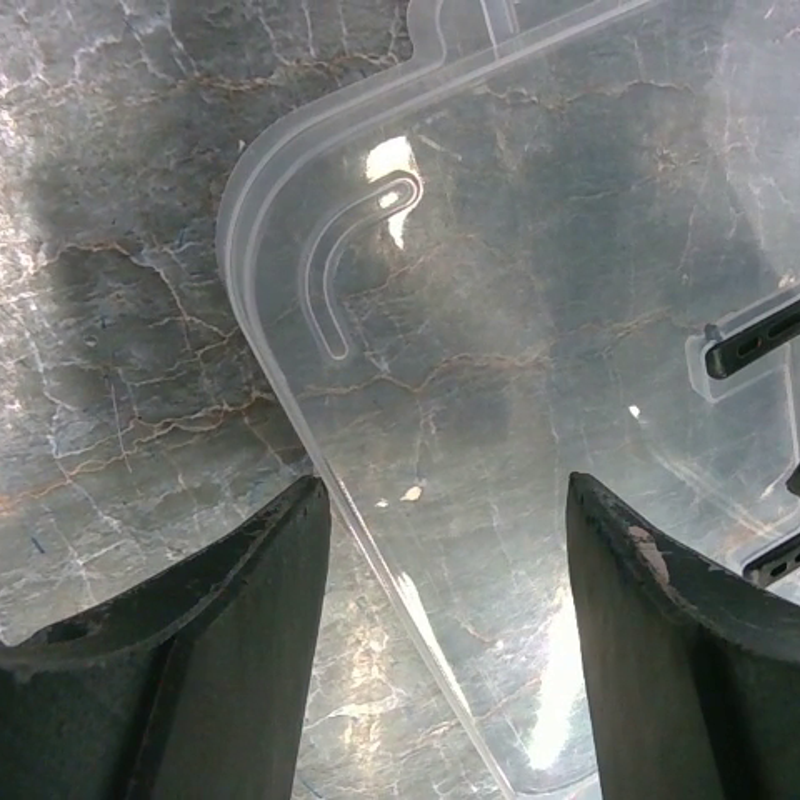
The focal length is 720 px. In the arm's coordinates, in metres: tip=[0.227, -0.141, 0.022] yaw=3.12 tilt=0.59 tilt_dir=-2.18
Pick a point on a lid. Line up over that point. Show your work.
Lid: pixel (544, 217)
Going straight down, the gripper lands at: (422, 460)
Offset right in the image: about 0.027 m
Offset up in the image: about 0.053 m
Image right, in the arm's axes = (cos(yaw), sin(yaw)) = (cos(3.12), sin(3.12)) = (-1.000, 0.022)
Image up, in the arm's axes = (-sin(yaw), cos(yaw)) = (-0.022, -1.000)
Move = offset right * image right + offset up * image up = 0.027 * (-1.000, 0.022) + 0.053 * (-0.022, -1.000) = (-0.028, -0.052) m
Target = tip + move = (0.227, -0.141) + (-0.028, -0.052) = (0.199, -0.193) m
Distance to move = sqrt((-0.028)^2 + (-0.052)^2) = 0.059 m
Already lined up (within 0.02 m)? 0.059 >= 0.02, so no
